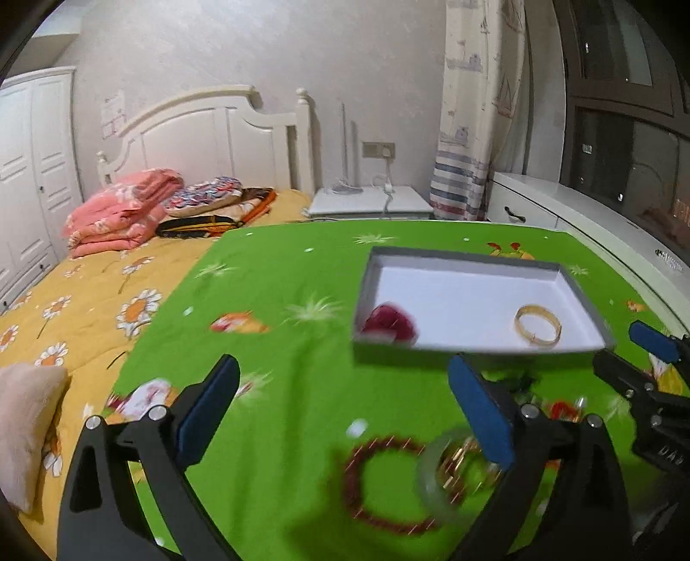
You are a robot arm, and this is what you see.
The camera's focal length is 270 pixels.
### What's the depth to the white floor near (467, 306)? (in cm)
28.3

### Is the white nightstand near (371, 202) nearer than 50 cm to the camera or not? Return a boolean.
False

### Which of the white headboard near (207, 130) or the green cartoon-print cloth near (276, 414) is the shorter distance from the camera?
green cartoon-print cloth

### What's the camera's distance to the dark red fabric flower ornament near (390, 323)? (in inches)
9.3

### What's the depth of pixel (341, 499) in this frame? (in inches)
5.1

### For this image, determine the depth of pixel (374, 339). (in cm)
20.6

